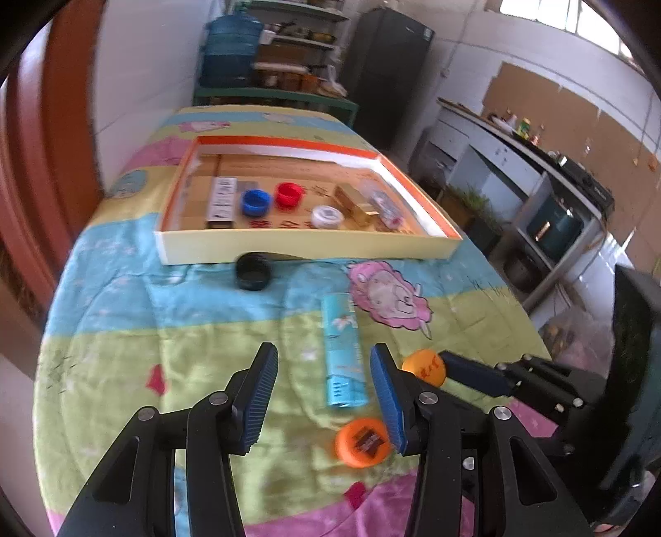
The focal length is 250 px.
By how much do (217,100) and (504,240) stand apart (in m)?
2.045

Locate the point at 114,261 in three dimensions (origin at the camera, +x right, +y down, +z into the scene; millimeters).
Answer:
(-174, -18, 157)

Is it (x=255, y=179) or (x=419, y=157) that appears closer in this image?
(x=255, y=179)

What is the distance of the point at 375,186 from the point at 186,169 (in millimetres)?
229

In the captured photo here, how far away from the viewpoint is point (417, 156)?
5.232 feet

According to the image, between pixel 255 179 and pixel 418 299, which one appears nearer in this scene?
pixel 418 299

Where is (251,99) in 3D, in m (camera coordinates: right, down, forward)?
(-0.520, -1.290, 1.404)

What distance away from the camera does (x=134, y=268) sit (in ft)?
0.523

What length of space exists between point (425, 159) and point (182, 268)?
5.741 feet

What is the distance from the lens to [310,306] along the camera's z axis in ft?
0.602

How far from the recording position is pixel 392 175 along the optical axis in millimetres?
364

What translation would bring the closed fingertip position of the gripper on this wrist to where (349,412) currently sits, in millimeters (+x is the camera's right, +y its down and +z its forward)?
(14, 42, 7)

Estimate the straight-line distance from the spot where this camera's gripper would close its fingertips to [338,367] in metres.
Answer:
0.024

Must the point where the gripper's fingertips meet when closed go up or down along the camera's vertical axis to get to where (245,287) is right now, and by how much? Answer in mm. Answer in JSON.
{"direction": "up", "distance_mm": 32}

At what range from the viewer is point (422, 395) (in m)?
0.076

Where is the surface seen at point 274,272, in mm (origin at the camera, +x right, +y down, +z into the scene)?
(-40, -8, 195)

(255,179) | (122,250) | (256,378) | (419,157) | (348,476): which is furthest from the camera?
(419,157)

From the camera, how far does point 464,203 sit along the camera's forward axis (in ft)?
4.109

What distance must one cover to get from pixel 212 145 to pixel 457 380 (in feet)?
1.270

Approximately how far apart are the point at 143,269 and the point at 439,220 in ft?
1.032

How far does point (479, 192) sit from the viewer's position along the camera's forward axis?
4.524 feet

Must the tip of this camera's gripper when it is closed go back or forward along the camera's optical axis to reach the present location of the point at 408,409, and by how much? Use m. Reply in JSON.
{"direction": "back", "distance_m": 0.059}

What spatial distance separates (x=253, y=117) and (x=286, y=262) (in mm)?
503

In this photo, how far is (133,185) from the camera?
22.6 centimetres

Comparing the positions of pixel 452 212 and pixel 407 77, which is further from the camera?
pixel 407 77

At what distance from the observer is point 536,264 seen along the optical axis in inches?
39.65

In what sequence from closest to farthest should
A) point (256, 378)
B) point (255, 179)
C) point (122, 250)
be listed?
point (256, 378) → point (122, 250) → point (255, 179)
